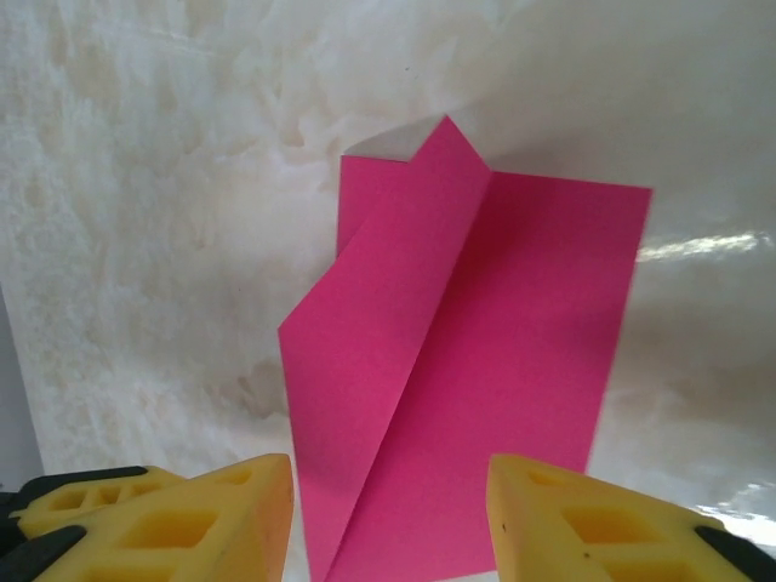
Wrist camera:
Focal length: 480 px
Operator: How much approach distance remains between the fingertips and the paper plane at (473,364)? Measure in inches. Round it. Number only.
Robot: 2
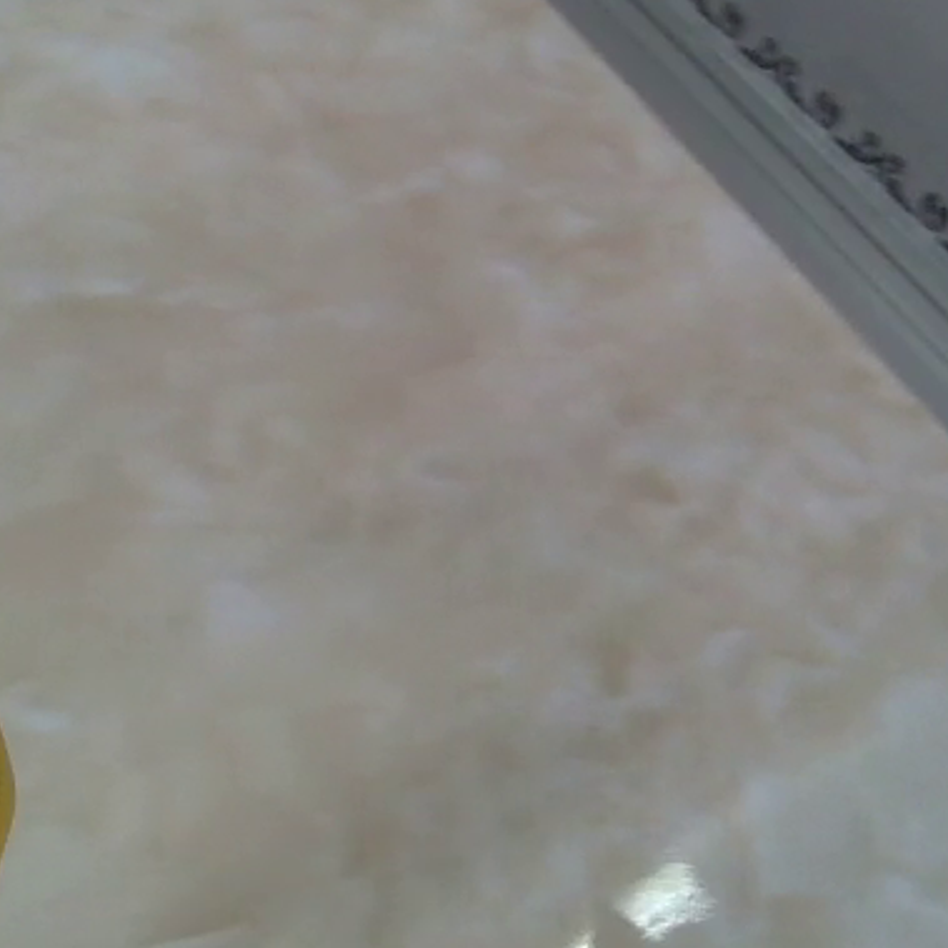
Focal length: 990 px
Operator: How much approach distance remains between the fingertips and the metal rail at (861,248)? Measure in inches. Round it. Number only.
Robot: 9
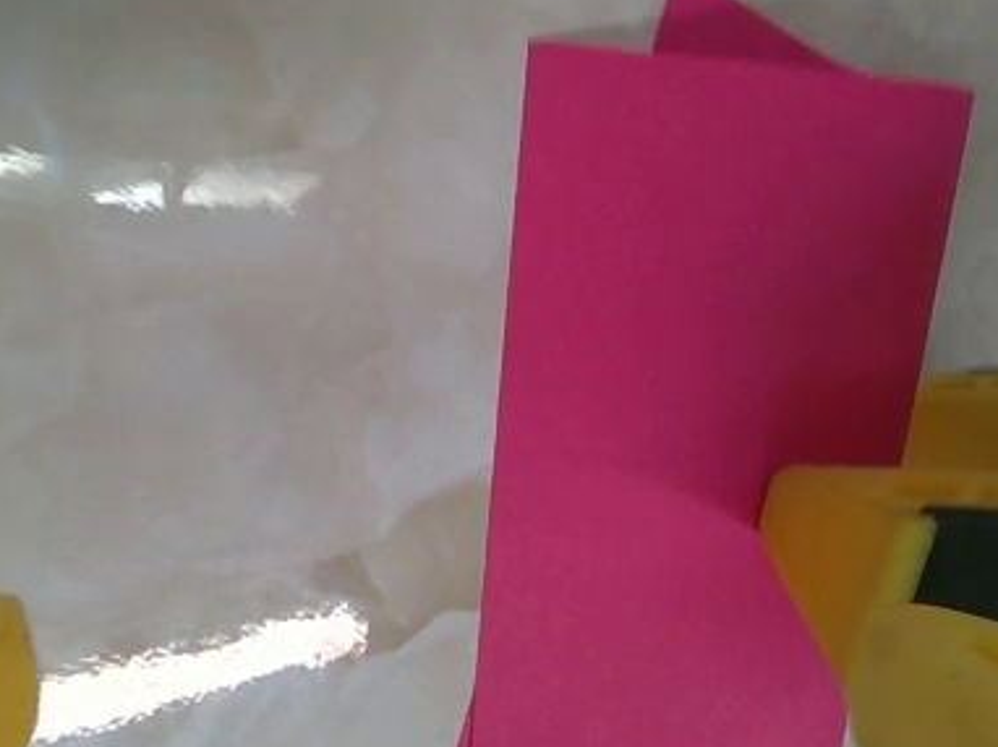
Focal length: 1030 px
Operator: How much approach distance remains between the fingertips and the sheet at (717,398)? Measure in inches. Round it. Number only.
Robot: 4
